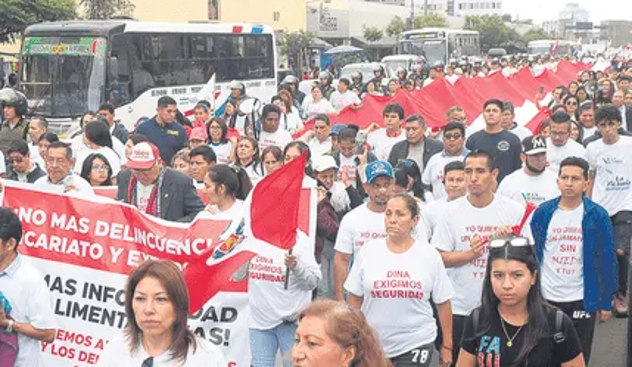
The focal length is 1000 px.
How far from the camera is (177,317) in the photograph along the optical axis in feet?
12.0

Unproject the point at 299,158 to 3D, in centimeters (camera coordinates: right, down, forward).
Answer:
(-9, -14, 577)

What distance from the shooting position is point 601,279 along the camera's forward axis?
6325 mm

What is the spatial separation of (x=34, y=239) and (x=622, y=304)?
525 cm

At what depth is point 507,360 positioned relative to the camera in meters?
4.03

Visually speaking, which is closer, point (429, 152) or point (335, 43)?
point (429, 152)

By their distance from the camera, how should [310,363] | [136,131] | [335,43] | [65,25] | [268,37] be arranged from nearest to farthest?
1. [310,363]
2. [136,131]
3. [65,25]
4. [268,37]
5. [335,43]

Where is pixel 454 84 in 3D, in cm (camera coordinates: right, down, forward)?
(229, -163, 1669)

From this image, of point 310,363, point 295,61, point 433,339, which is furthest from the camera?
point 295,61

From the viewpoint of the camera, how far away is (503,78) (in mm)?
17697

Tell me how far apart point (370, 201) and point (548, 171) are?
1870mm

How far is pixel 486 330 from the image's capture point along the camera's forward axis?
161 inches

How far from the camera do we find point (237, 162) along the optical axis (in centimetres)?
900

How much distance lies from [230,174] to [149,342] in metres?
2.73

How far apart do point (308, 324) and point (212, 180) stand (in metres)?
3.23

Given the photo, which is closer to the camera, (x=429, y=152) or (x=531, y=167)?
(x=531, y=167)

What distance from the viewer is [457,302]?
634 cm

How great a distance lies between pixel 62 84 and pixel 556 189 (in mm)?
14954

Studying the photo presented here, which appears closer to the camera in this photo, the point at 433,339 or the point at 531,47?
the point at 433,339

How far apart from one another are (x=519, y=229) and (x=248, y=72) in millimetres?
21866

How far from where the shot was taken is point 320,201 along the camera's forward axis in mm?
7297

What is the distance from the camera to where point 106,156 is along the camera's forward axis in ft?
30.9

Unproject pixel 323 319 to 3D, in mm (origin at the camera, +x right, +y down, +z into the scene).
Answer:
(23, 421, 3100)
